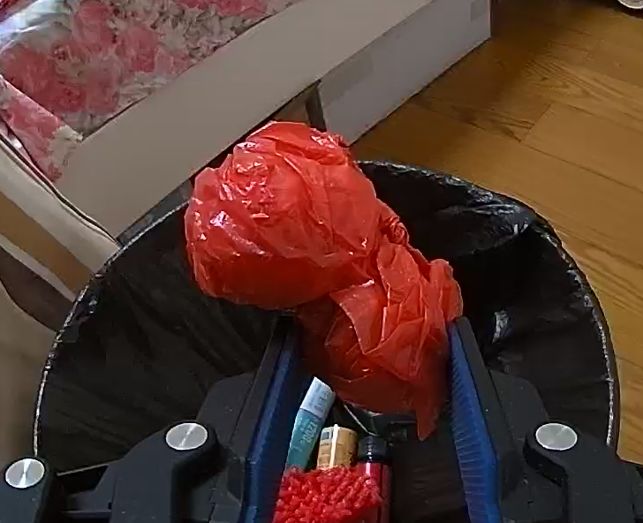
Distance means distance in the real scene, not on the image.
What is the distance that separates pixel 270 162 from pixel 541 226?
0.173 meters

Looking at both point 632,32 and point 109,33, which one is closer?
point 109,33

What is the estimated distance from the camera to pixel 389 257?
4.22 inches

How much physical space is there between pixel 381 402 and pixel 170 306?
0.228 meters

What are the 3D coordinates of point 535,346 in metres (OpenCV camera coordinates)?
(0.099, 0.042, 0.241)

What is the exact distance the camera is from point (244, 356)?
0.336m

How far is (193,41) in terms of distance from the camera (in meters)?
0.714

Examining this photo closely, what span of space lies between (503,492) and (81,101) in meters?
0.694

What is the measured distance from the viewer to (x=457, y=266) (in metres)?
0.289

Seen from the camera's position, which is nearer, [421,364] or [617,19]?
[421,364]

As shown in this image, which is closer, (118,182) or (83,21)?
(83,21)

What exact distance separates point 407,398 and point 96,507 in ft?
0.200

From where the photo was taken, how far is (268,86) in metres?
0.869

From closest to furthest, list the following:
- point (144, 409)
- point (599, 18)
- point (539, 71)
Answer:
point (144, 409) < point (539, 71) < point (599, 18)

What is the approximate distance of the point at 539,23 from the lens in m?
1.380

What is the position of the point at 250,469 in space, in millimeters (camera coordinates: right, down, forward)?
(-11, 31, 77)

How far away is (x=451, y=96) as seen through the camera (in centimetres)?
123.1

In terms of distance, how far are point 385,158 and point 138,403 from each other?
0.933m

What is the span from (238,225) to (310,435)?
0.793ft

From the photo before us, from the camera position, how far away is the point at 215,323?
1.072ft

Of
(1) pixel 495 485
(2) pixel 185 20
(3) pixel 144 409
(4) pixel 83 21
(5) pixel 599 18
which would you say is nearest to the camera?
(1) pixel 495 485

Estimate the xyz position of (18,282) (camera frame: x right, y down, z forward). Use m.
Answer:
(-0.190, 0.017, 0.303)

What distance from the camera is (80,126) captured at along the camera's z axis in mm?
648
